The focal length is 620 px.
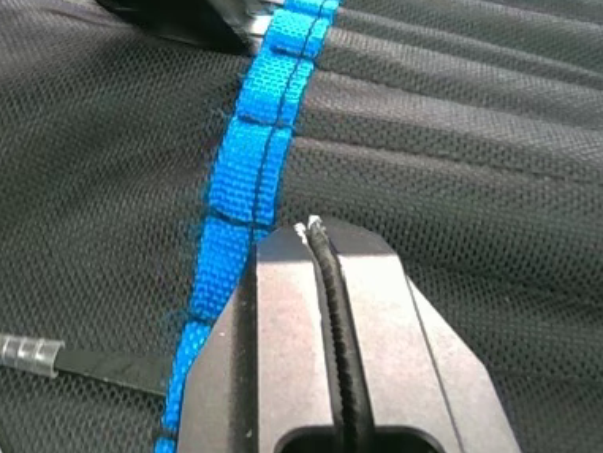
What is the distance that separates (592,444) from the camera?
0.320ft

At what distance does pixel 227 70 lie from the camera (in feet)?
0.422

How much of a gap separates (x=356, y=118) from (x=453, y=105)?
22mm

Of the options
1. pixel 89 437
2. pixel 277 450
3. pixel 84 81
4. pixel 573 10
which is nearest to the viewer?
pixel 277 450

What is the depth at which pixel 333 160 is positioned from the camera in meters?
0.111

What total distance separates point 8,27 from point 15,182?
4.7cm

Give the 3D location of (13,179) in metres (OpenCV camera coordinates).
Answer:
(-0.054, -0.009, 0.111)

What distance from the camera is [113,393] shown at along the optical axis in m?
0.093

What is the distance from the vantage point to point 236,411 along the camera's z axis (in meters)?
0.061

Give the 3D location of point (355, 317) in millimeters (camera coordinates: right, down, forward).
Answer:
(6, 10, 69)

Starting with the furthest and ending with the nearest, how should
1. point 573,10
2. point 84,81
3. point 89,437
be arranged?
point 573,10, point 84,81, point 89,437

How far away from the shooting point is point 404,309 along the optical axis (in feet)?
0.233

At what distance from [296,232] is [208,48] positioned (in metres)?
0.059

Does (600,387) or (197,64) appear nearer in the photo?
(600,387)

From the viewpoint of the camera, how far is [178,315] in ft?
0.329

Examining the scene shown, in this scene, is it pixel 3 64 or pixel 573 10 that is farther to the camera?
pixel 573 10

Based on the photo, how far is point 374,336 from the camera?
67mm

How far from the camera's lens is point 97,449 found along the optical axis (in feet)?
0.290

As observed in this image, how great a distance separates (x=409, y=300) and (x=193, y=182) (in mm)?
55

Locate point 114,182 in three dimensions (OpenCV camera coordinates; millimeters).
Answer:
(-35, -8, 114)

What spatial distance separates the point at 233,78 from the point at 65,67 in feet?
0.119

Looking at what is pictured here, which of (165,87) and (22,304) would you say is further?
(165,87)

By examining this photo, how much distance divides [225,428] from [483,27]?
5.42 inches
